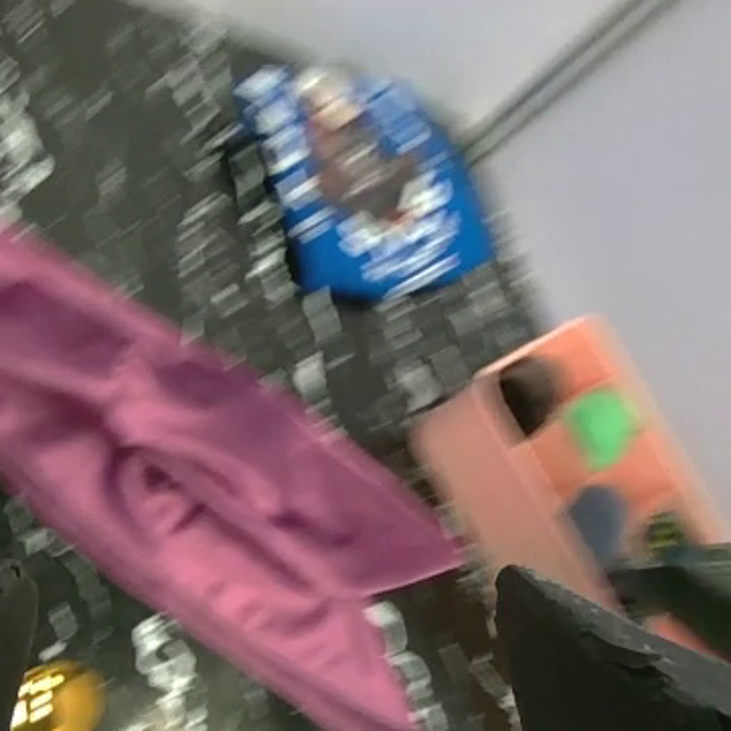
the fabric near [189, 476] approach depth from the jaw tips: 22.5 centimetres
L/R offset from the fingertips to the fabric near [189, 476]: Left by 5.4 centimetres
